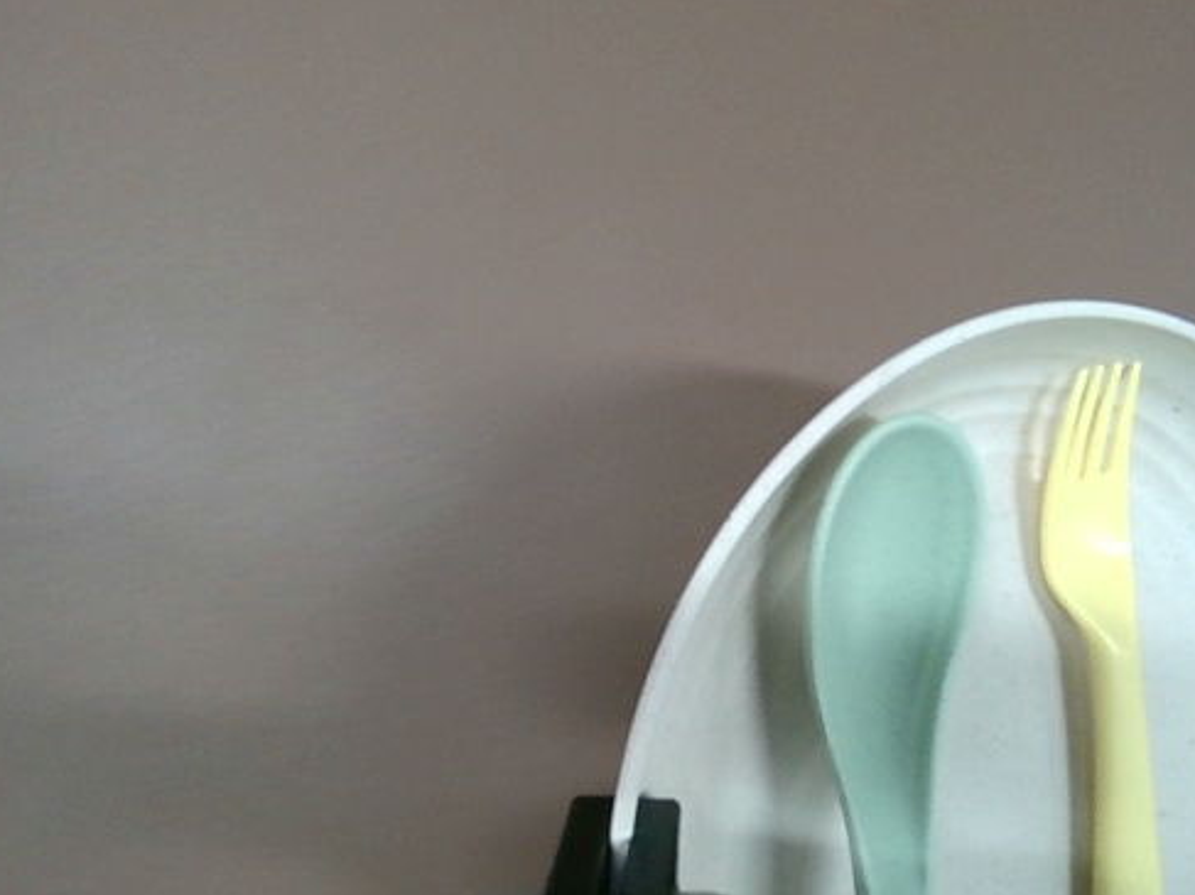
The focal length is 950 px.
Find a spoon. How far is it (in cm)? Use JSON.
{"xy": [896, 545], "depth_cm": 17.0}
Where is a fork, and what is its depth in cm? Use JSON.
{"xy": [1085, 533], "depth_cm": 18.7}
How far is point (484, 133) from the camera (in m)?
0.264
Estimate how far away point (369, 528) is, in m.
0.258
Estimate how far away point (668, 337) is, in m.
0.269
